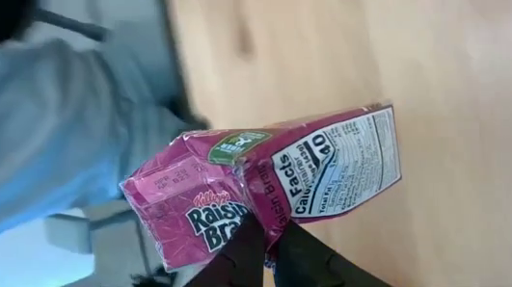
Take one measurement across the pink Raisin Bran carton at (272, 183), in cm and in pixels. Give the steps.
Physical size ≈ 10.2 cm
Edge pixels: (135, 210), (398, 160)
Size in the image = √((398 − 135)² + (210 − 160)²) = 268 px
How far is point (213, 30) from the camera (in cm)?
30.2
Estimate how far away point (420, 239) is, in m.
0.204
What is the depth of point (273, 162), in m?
0.093
